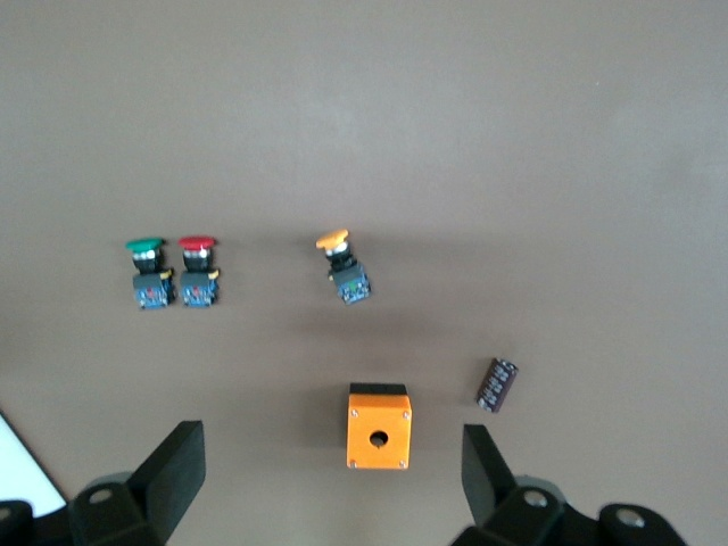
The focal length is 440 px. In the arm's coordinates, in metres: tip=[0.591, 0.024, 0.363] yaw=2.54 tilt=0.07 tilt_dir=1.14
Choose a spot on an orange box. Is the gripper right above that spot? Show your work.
Orange box: at (380, 408)
Spot straight below the gripper: (350, 271)
Gap right in the image ~ 0.031 m
Gap up in the image ~ -0.155 m
Image right, in the arm's axes = (cos(yaw), sin(yaw)) = (cos(2.54), sin(2.54)) = (-0.824, 0.566)
Image up, in the arm's axes = (-sin(yaw), cos(yaw)) = (-0.566, -0.824)
Move = gap right * image right + gap up * image up = 0.031 * (-0.824, 0.566) + (-0.155) * (-0.566, -0.824) = (0.062, 0.145) m
New position = tip + move = (0.591, 0.024) + (0.062, 0.145) = (0.653, 0.169) m
Length of the move = sqrt(0.062**2 + 0.145**2) = 0.158 m
Lined up (within 0.02 m)? 0.158 >= 0.02, so no
